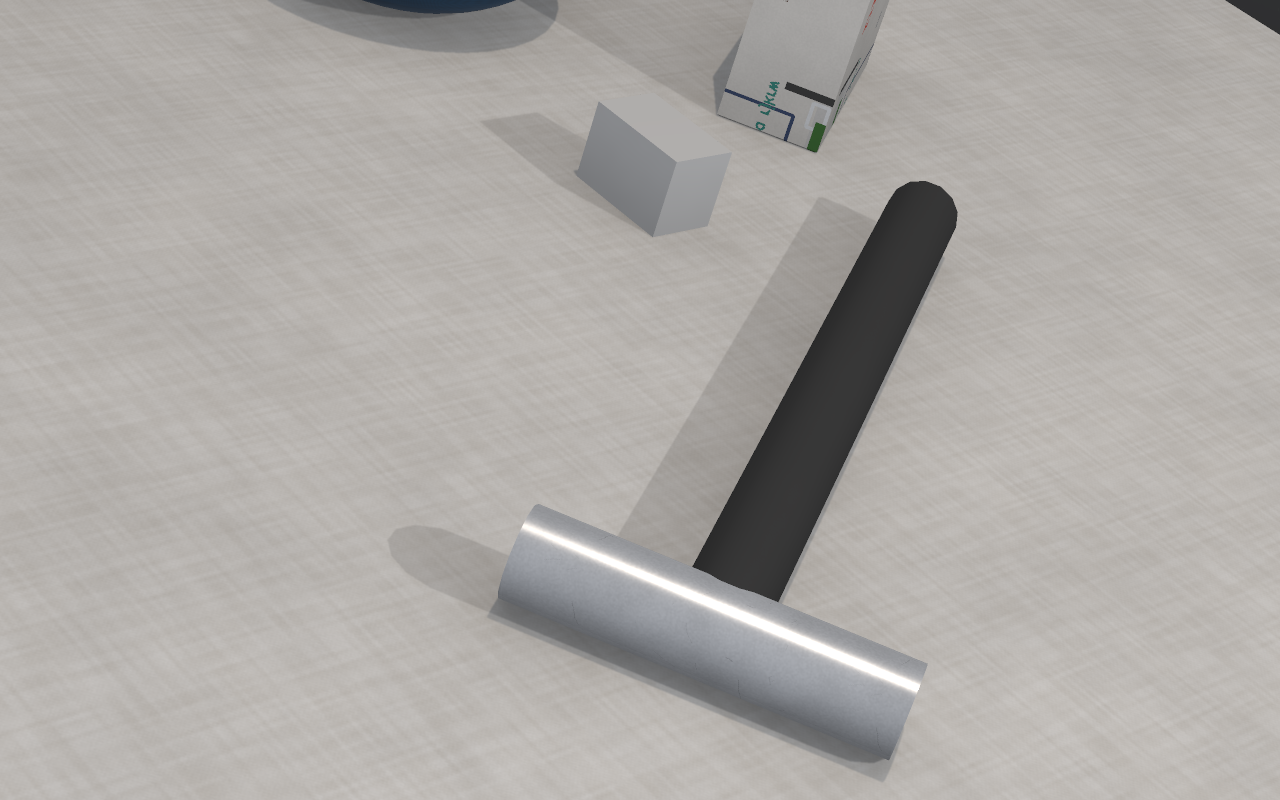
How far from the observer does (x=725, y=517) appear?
2.523ft

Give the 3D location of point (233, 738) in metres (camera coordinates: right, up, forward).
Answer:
(-0.096, -0.080, 0.669)

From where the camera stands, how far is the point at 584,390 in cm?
84.3

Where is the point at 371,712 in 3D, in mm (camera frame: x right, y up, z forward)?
(-66, -77, 691)

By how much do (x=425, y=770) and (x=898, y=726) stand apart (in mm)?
124

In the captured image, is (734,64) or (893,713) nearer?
(893,713)

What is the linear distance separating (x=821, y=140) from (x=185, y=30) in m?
0.230

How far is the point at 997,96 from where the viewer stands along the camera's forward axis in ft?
3.646

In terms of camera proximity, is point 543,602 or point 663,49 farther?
point 663,49

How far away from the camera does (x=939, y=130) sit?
106.9 centimetres

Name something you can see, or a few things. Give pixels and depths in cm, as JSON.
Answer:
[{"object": "block", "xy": [653, 164], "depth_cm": 92.9}]

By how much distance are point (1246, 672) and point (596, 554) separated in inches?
8.21

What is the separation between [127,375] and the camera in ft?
2.571

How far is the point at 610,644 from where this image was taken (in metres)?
0.736

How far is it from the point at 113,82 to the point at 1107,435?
0.343 meters

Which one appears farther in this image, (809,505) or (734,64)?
(734,64)

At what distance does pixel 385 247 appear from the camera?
0.881 m

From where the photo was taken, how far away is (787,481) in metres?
0.783
